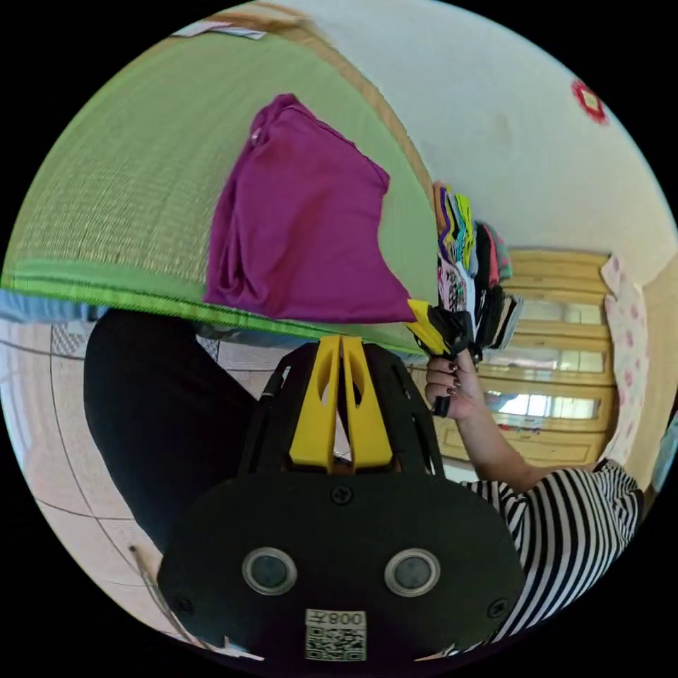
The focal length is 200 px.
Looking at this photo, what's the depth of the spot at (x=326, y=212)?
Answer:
The depth is 283 mm.
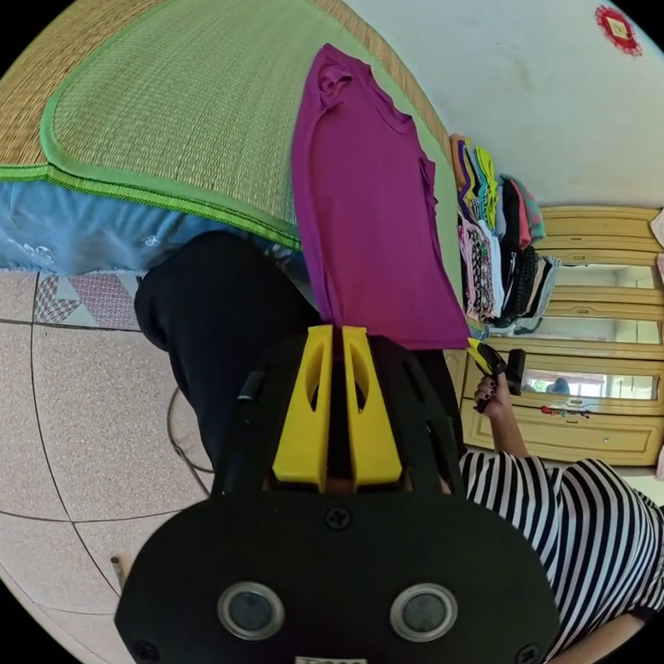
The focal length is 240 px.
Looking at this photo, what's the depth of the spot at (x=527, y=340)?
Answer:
The depth is 1605 mm.
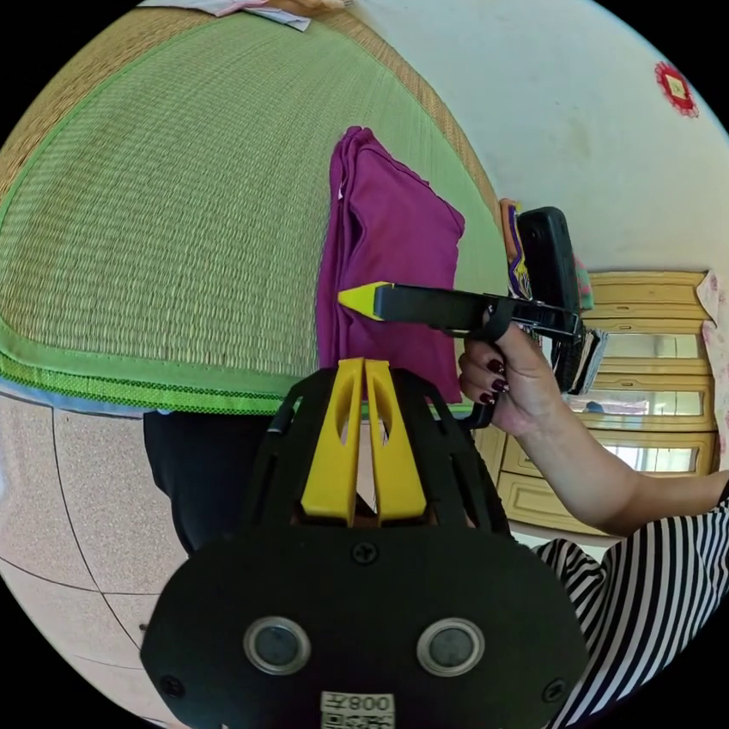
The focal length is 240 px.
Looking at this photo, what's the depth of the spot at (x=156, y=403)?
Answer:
The depth is 133 mm.
